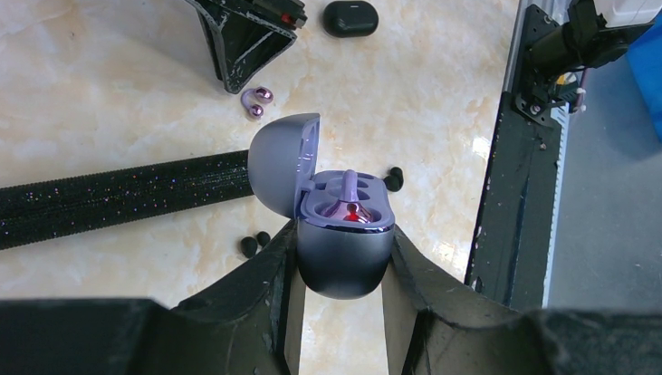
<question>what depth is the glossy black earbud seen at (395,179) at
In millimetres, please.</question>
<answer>411 mm from the camera.</answer>
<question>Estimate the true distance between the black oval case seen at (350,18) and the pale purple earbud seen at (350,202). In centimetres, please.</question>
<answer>About 35.7 cm, straight-line.</answer>
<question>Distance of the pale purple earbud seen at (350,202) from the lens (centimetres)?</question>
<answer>About 10.5 cm from the camera.</answer>
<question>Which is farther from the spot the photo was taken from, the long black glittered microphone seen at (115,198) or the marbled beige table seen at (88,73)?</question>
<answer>The marbled beige table, by depth.</answer>
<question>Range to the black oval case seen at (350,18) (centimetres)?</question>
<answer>About 41.2 cm.</answer>
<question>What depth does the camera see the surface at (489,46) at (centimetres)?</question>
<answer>Maybe 53.8 cm.</answer>
